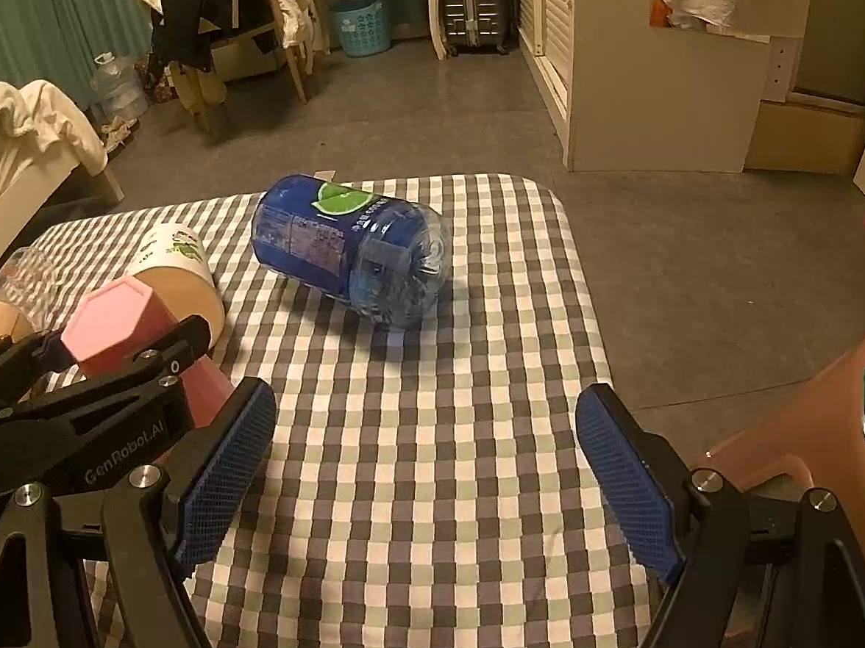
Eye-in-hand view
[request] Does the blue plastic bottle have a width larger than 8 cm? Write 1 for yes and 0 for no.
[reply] 0
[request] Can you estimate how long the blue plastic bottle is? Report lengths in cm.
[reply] 11.9 cm.
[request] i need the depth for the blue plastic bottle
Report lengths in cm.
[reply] 22.3 cm.
